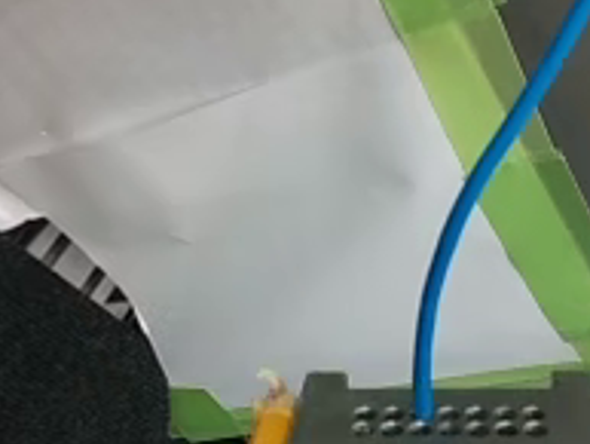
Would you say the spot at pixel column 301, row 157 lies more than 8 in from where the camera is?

yes

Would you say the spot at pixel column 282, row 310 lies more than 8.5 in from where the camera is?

yes

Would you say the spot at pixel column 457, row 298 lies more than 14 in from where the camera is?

yes

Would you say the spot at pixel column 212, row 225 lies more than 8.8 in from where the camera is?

yes

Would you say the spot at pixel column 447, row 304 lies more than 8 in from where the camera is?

yes

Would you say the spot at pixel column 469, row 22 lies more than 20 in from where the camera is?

no

